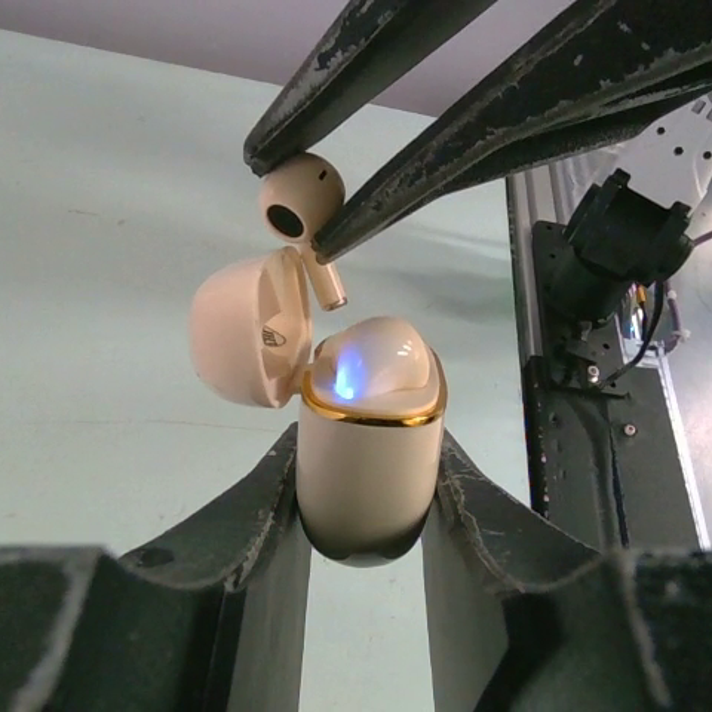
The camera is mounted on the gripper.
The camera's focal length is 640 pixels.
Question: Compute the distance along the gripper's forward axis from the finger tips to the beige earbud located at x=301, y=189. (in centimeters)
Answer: 1.6 centimeters.

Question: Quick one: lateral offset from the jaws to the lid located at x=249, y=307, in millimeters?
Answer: Left: 16 millimeters.

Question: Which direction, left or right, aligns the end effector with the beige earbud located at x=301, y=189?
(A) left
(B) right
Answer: (A) left

